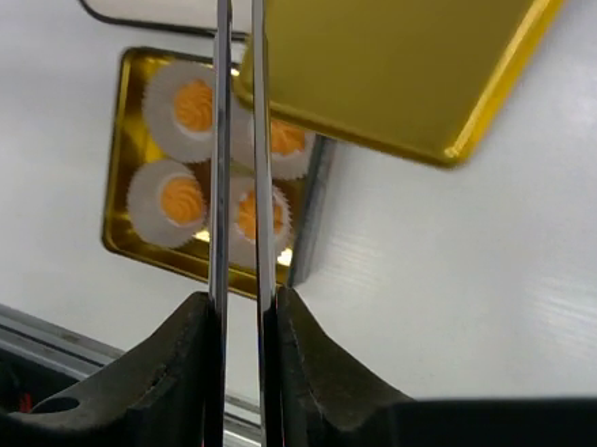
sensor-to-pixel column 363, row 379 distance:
8.5 cm
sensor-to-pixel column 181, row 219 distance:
45.6 cm
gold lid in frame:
yes
